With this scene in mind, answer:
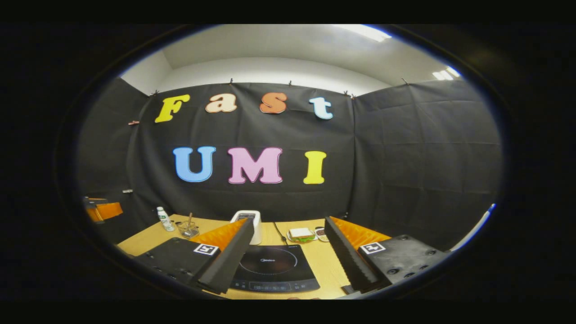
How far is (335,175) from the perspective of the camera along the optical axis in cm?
100.9

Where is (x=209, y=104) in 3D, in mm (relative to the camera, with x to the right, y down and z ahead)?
(-598, -590, 765)

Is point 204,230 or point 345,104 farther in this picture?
point 345,104

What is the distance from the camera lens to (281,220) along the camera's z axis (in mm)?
952

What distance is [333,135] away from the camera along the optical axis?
0.979 m

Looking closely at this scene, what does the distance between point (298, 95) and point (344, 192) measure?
3.157 ft

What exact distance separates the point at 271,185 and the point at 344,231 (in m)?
0.829

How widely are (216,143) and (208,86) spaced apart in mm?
622

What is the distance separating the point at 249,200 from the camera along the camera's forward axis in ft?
2.937

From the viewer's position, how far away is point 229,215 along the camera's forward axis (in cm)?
87.2

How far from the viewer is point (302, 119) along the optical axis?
0.923m

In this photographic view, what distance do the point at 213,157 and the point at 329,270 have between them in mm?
969

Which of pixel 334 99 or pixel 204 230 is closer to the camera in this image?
pixel 204 230

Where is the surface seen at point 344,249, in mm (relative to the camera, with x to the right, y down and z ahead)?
(43, 67, 81)

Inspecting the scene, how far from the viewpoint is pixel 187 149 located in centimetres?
76.6

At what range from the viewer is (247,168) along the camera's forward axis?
0.876m

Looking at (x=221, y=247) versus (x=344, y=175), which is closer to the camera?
(x=221, y=247)

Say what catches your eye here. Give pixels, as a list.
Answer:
- booth wall [405,157]
- induction cooktop [270,269]
